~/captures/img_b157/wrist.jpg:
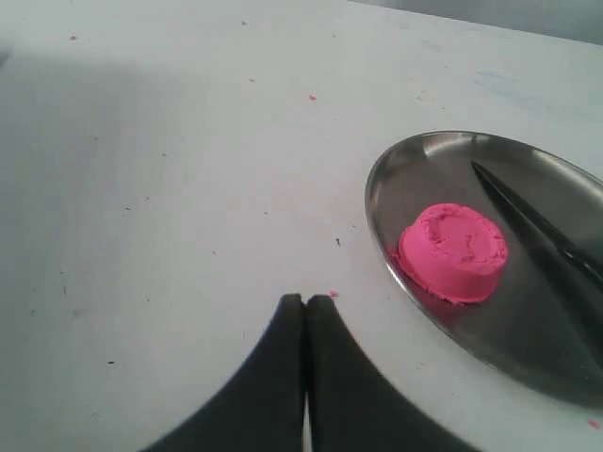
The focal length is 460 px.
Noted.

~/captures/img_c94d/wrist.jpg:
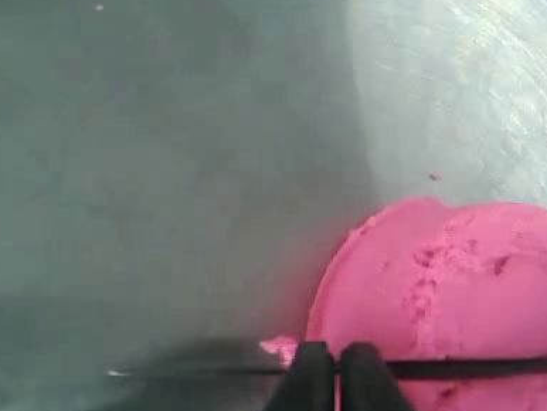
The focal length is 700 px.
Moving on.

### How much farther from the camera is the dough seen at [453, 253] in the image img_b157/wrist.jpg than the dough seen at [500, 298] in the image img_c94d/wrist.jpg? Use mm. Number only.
170

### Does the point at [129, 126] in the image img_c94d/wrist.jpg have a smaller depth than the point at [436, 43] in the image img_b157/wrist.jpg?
yep

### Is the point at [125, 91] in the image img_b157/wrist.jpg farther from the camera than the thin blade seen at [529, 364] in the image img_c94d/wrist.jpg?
yep

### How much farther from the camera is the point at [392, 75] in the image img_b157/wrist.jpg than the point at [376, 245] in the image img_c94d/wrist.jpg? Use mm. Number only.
396

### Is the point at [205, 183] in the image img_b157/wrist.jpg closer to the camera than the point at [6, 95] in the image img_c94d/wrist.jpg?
nope

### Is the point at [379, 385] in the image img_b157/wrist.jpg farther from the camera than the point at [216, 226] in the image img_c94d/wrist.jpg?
nope

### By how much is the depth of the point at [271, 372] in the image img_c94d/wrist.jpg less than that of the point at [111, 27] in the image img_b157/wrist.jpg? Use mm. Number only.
351

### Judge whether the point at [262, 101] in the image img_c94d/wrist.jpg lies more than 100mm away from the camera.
yep

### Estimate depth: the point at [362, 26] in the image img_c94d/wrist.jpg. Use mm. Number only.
165

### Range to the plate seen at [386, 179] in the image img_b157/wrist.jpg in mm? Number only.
384

